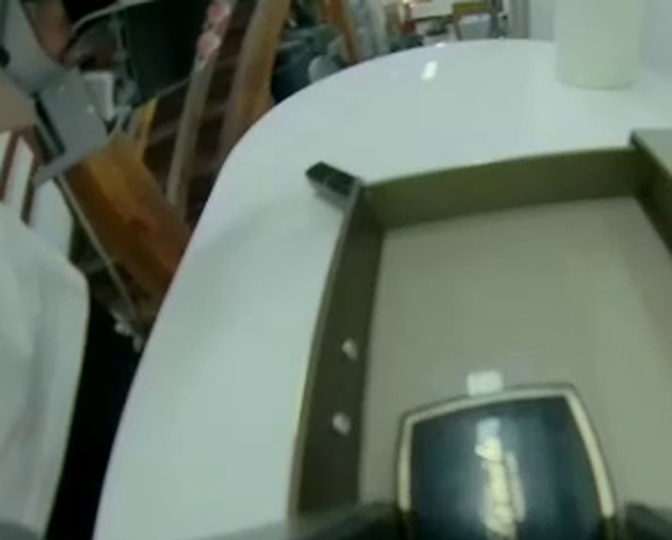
- distance from camera to the tan box at (513, 303)? In meters, please.
- ~0.147 m.
- From the camera, how far is the dark compact at (504, 493)? In meters, please.
- ~0.068 m.
- Taking 0.065 m as the threshold, is the surface at (602, 234) beyond it from the camera?
- Yes.
- I need to know which is nearer the camera, the surface at (563, 351) or the surface at (428, 188).
- The surface at (563, 351).
- Which is nearer in depth, the surface at (565, 431) or the surface at (328, 37)?
- The surface at (565, 431).
- Checking: how far is the surface at (501, 339) from my camera right now? In meters, please.
- ~0.137 m.
- What's the depth of the surface at (547, 145) in this frame? In meters, please.
- ~0.244 m.
